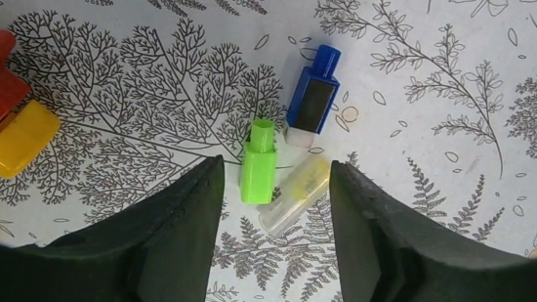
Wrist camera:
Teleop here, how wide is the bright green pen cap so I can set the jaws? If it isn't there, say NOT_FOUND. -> about 13mm
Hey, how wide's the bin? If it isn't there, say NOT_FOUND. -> NOT_FOUND
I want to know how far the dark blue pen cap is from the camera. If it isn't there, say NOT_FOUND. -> about 159mm
